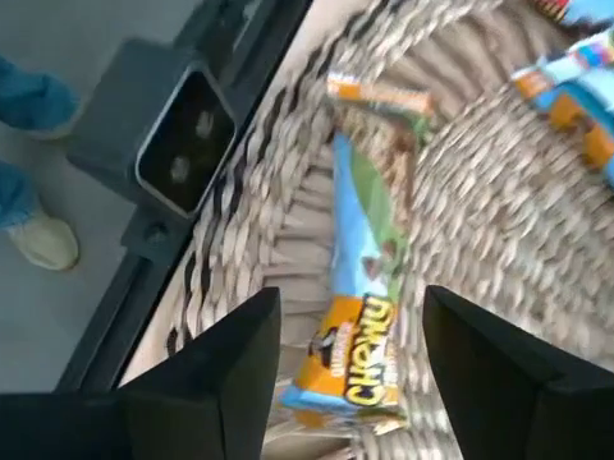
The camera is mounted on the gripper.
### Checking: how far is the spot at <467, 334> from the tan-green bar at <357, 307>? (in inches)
roughly 2.2 in

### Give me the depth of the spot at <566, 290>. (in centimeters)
roughly 14.7 cm

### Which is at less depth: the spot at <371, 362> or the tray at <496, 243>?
the spot at <371, 362>

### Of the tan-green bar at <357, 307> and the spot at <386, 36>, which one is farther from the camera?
the spot at <386, 36>

